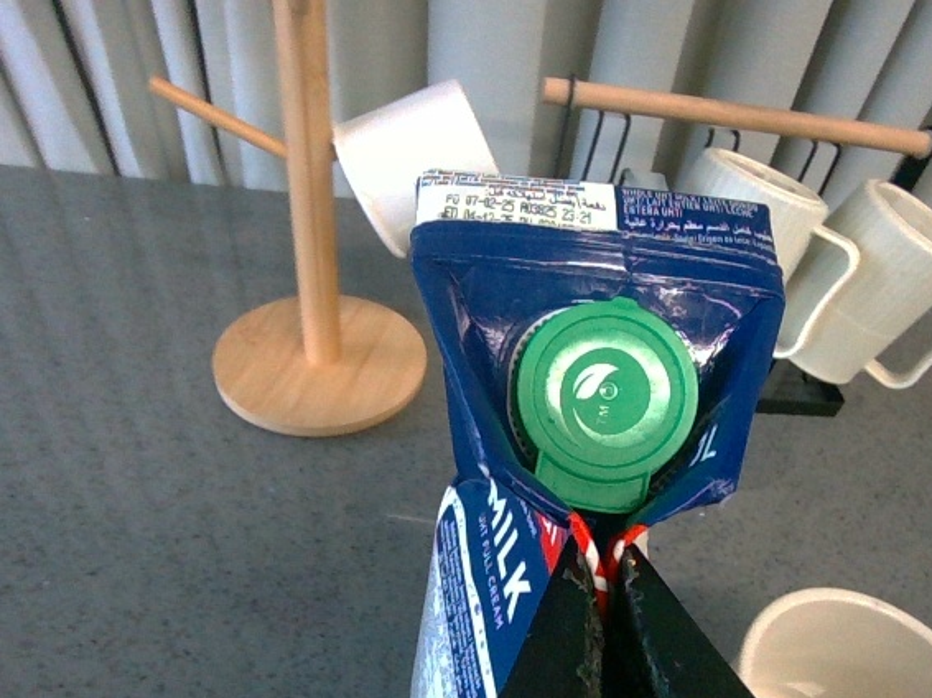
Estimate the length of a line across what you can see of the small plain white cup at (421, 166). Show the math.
Actual size ≈ 6.8 cm
Endpoints: (355, 197), (484, 138)
Size in the image = sqrt((484 - 355)^2 + (197 - 138)^2) = 142 px
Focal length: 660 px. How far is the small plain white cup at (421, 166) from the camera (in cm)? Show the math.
Depth = focal length * actual size / size in the image = 660 * 6.8 / 142 = 31.6 cm
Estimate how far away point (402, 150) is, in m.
0.31
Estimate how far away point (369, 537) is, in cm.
33.3
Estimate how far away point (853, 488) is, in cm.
42.4
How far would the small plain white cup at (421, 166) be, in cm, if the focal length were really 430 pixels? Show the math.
Depth = focal length * actual size / size in the image = 430 * 6.8 / 142 = 20.6 cm
